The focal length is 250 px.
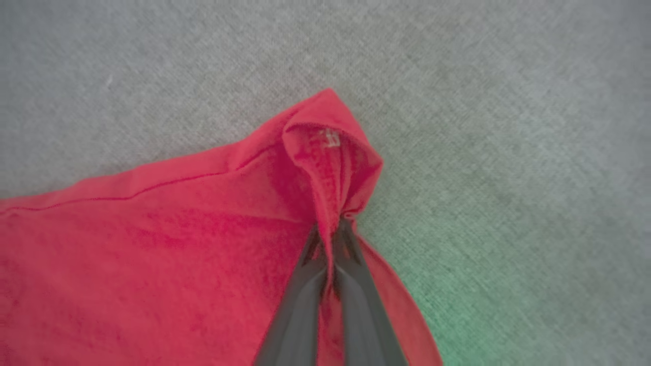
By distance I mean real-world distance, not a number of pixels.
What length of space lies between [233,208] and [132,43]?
87mm

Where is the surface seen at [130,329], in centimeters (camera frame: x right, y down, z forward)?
(-8.7, 6.6, 10.8)

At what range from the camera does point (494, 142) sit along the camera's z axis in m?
0.10

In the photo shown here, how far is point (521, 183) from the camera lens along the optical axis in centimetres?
10.5

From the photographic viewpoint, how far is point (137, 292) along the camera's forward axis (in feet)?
0.35

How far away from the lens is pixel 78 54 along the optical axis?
0.361 feet

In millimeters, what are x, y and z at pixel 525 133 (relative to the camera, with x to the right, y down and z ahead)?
(86, -21, 106)

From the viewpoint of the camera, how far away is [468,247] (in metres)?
0.10

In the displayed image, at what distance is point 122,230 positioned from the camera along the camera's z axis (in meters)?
0.11

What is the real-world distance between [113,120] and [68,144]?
2.6 cm

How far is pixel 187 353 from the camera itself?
106mm

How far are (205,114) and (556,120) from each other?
15.3cm

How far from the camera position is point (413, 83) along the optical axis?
10.5cm

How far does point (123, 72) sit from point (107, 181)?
0.05m

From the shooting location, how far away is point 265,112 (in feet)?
0.35

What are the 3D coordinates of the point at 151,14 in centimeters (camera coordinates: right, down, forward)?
(-7.7, -7.4, 10.7)

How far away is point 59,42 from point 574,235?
0.25 metres

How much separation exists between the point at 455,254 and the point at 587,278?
0.06 metres
